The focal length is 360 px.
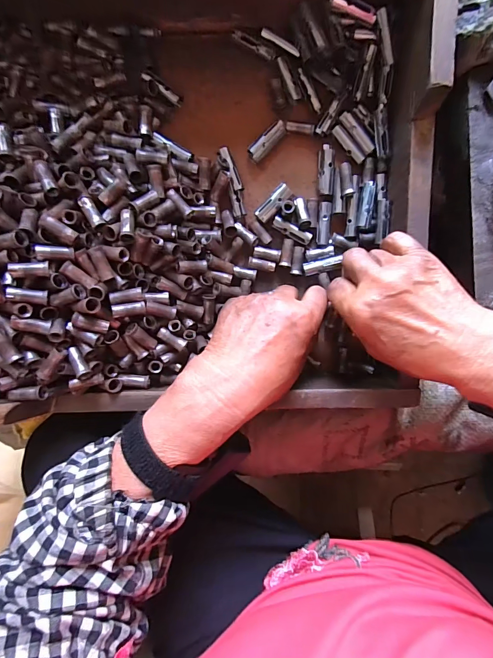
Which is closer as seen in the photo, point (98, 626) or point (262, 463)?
point (98, 626)

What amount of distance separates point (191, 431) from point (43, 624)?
0.494 ft

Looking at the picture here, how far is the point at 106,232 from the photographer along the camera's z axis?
276mm

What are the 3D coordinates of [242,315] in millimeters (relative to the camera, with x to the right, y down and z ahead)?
(-3, -10, 270)

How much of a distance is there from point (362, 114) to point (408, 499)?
0.74m

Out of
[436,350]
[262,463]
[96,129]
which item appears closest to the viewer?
[436,350]

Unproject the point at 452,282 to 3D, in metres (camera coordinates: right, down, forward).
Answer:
(0.144, -0.032, 0.241)

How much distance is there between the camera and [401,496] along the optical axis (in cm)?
73.4

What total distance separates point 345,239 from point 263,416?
0.18 m

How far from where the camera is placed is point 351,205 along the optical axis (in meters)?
0.31

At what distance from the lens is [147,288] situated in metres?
0.29

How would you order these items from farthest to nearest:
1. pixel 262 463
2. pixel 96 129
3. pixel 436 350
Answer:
pixel 262 463, pixel 96 129, pixel 436 350

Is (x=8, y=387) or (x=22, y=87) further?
(x=22, y=87)

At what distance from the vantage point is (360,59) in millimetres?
289

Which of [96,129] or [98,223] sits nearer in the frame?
[98,223]

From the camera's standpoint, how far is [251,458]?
1.142 feet

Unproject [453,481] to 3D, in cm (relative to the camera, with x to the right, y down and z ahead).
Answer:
(43.5, 32.1, 71.5)

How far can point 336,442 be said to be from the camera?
0.34m

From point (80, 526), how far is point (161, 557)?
71mm

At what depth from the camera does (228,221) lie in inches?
12.36

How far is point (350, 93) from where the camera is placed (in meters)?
0.30

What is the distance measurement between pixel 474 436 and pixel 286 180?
11.47 inches

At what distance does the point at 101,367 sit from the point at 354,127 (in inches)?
11.40
